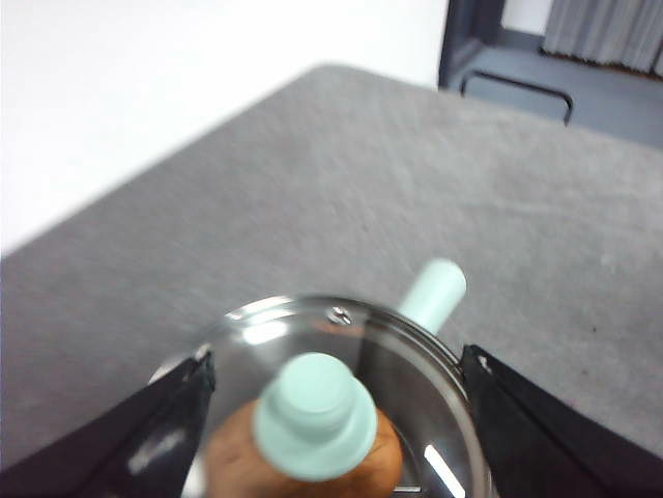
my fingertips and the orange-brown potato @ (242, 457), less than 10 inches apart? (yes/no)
Yes
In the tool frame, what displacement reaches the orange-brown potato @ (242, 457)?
Left 1.7 inches / down 3.5 inches / forward 2.3 inches
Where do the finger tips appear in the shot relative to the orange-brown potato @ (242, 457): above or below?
Above
